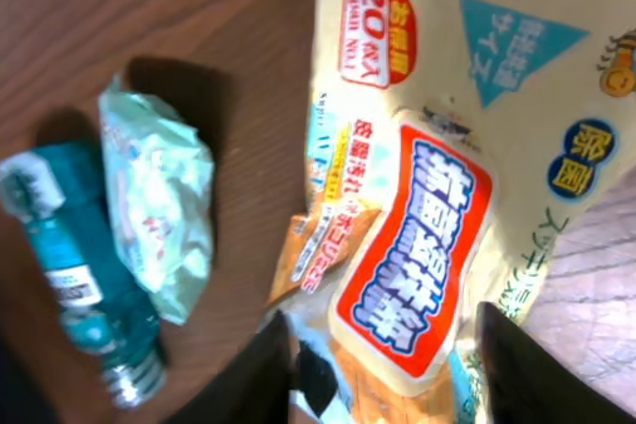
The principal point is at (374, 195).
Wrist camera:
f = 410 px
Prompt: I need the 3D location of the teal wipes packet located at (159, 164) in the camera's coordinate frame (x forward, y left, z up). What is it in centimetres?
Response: 18.4, 9.8, 1.4

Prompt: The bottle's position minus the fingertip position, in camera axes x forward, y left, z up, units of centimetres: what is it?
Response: 12.7, 18.0, 4.4

